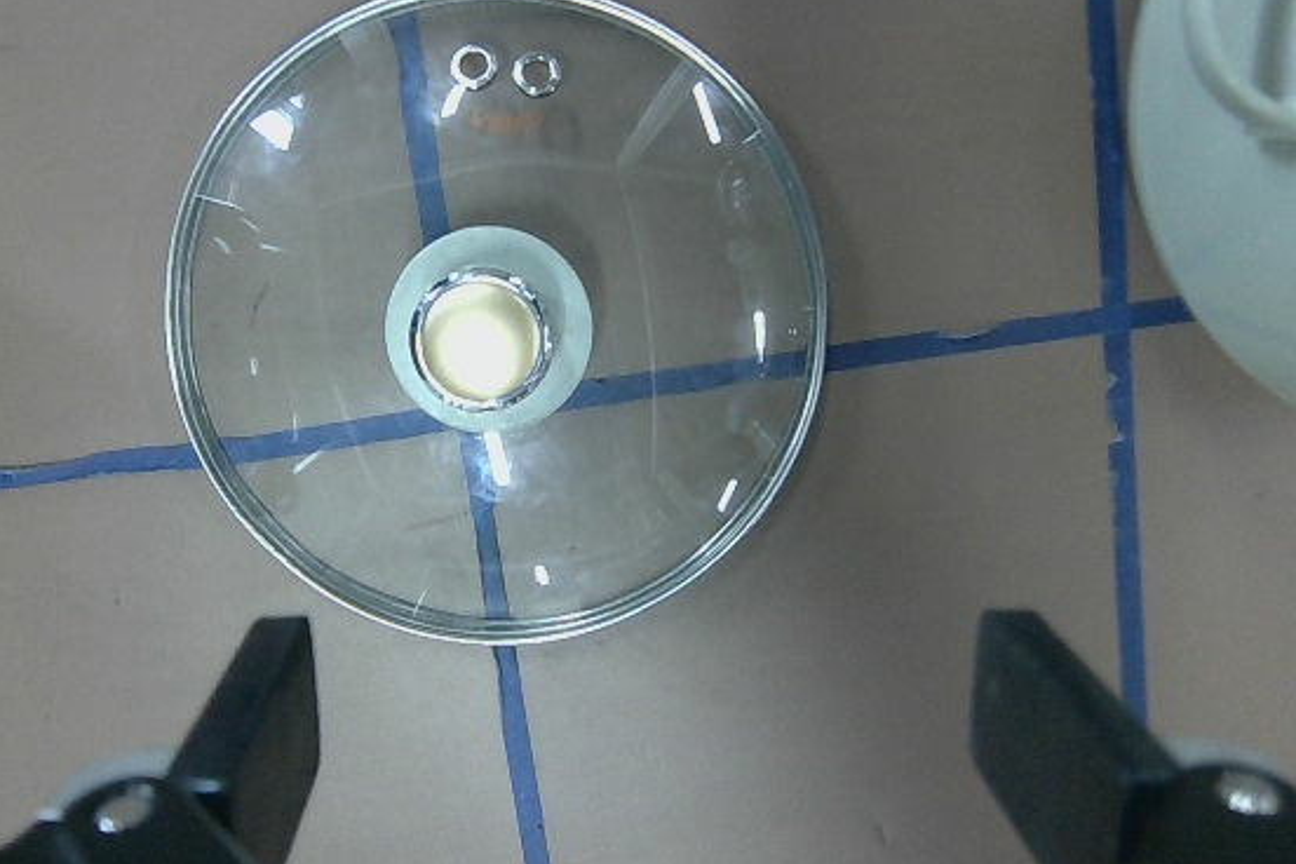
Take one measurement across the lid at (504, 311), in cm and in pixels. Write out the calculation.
Physical size ≈ 23.8 cm
Edge pixels: (167, 311), (825, 311)
Size in pixels = 825 - 167 = 658 px
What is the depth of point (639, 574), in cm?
41.6
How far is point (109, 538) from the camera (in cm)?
41.6
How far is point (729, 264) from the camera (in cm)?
39.7
